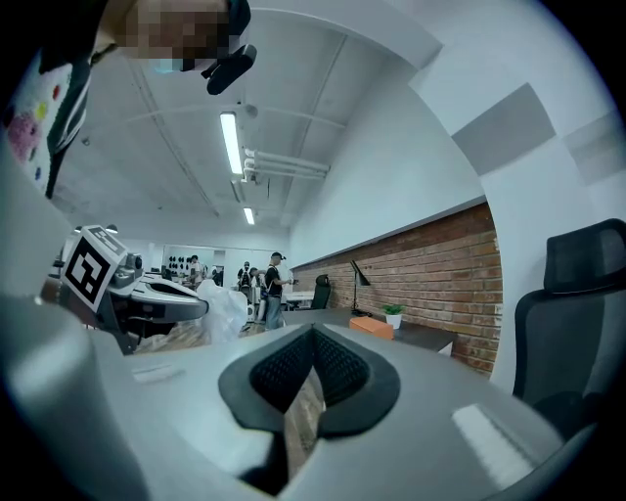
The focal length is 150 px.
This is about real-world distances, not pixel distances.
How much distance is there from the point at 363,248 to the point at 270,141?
2353 mm

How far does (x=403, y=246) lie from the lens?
3.463 ft

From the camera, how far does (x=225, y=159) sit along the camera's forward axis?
255.7 cm

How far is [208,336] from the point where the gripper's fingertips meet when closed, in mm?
171

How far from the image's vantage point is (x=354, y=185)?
152.4cm

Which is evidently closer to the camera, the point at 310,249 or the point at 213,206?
the point at 310,249

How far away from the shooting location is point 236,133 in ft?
5.01

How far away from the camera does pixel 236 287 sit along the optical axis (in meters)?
4.63

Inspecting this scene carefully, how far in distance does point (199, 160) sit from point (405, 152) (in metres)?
3.67

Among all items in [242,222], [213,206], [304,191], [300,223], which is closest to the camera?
[304,191]

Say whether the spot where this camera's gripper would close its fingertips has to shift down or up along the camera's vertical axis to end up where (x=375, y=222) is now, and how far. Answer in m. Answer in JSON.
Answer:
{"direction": "up", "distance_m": 0.287}

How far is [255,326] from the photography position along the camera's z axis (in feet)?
10.26

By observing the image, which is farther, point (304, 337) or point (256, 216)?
point (256, 216)

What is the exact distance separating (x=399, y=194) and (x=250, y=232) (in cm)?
533.2

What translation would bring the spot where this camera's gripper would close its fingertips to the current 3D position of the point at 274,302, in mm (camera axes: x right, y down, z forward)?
(-685, 926, 2486)

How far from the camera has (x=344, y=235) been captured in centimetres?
169.9

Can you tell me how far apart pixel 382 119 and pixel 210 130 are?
263.6 centimetres

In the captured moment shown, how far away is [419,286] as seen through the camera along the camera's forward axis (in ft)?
2.91

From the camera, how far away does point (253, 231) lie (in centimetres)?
539.9

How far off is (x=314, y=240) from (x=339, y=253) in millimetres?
821

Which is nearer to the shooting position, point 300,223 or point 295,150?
point 295,150

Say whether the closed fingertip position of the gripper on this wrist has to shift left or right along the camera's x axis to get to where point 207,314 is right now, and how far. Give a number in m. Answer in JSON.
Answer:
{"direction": "left", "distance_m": 0.144}

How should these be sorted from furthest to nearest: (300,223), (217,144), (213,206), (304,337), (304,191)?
1. (213,206)
2. (300,223)
3. (304,191)
4. (217,144)
5. (304,337)

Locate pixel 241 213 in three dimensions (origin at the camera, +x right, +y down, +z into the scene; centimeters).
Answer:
(-266.8, -136.1, 517.3)

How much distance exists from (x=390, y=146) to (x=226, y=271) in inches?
225.50

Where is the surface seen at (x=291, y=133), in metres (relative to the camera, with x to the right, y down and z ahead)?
(-0.327, -1.912, 2.047)

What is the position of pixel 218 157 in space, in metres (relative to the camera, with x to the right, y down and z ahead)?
(-1.917, -1.911, 2.444)
